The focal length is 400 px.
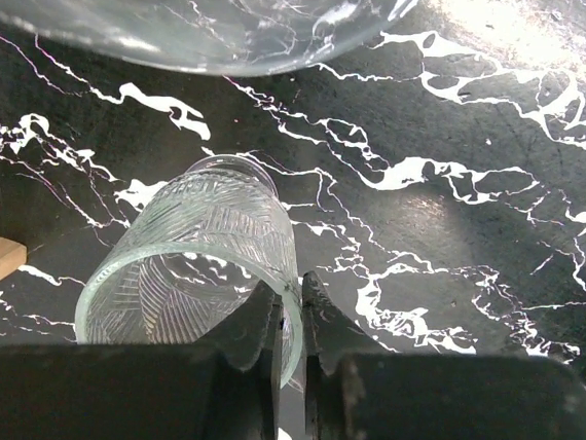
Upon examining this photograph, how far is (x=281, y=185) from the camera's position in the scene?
22.1 centimetres

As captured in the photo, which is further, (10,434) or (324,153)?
(324,153)

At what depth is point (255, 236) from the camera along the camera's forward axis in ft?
0.42

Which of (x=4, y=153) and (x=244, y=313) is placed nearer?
(x=244, y=313)

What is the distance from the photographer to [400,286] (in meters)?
0.23

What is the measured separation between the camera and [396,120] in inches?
7.86

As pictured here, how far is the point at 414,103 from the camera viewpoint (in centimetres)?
19.5

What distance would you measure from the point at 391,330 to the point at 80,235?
20.3 centimetres

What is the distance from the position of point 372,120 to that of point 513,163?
2.94 inches

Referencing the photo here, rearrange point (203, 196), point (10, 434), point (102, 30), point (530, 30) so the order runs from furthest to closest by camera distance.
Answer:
1. point (102, 30)
2. point (530, 30)
3. point (203, 196)
4. point (10, 434)

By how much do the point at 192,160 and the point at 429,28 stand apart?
13.6 cm

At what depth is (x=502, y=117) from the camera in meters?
0.19

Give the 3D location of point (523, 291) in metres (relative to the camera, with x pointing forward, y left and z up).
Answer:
(0.226, -0.133, -0.041)

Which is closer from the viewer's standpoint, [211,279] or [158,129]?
[158,129]

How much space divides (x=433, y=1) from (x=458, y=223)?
11.0 cm

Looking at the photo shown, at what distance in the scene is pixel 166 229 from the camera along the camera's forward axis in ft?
0.40

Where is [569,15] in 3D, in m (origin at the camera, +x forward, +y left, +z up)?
(0.173, -0.121, 0.089)

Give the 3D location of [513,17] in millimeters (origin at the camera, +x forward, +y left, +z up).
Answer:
(176, -98, 90)

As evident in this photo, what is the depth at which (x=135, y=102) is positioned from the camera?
213mm

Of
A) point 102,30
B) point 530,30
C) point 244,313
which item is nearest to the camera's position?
point 244,313

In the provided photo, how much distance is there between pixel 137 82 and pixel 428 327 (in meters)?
0.22

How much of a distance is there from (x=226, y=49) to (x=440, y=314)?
0.19 meters

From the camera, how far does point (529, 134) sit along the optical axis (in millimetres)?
194
